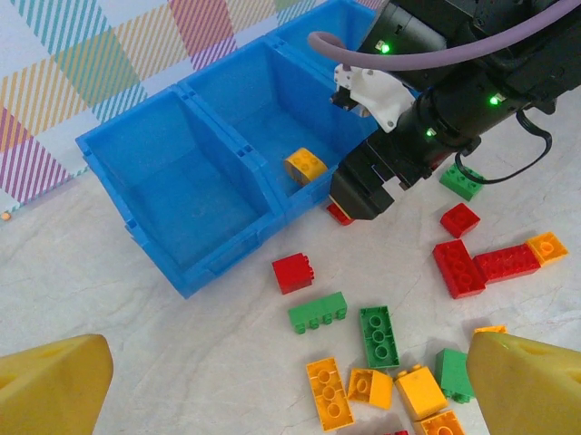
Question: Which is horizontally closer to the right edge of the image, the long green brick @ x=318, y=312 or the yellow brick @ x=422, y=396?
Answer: the yellow brick

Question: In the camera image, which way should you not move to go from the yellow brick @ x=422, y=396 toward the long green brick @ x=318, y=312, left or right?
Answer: right

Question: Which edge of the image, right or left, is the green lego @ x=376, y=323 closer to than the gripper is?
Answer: right

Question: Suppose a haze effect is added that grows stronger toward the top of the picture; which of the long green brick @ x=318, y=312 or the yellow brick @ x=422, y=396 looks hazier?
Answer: the long green brick

